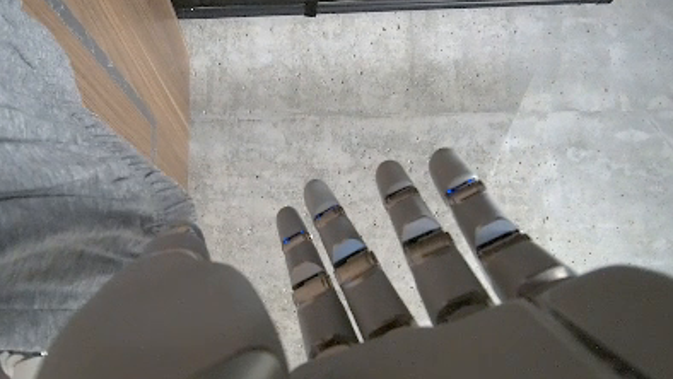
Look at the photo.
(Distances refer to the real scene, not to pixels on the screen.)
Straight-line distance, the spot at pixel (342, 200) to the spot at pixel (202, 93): three hundred eighty-two millimetres.
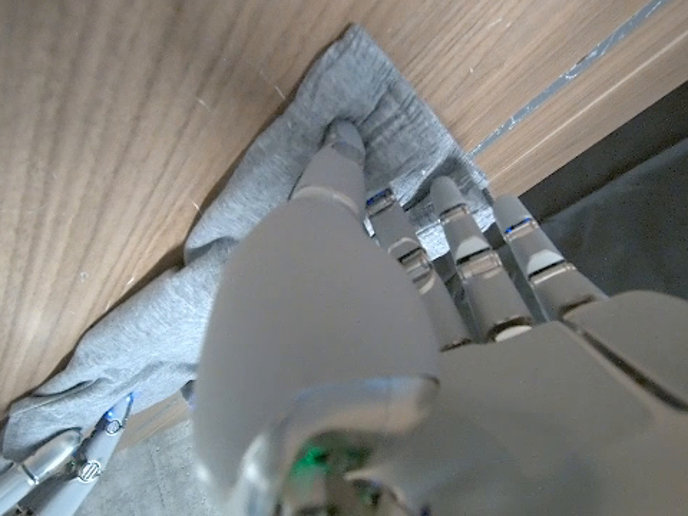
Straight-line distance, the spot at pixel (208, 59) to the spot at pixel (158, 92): eighteen millimetres.
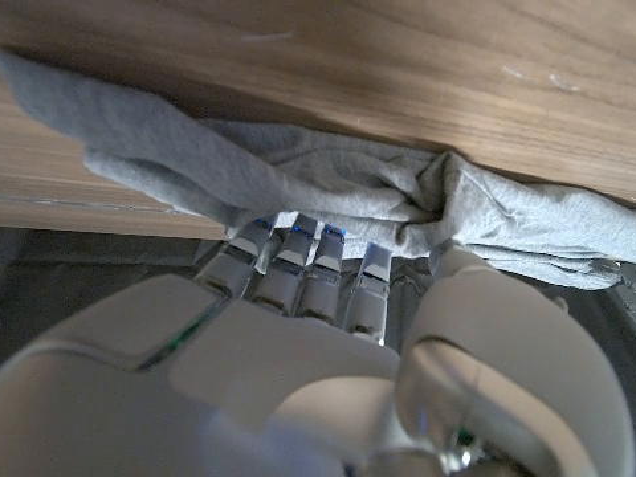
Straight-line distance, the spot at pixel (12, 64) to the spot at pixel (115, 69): twenty-six millimetres.
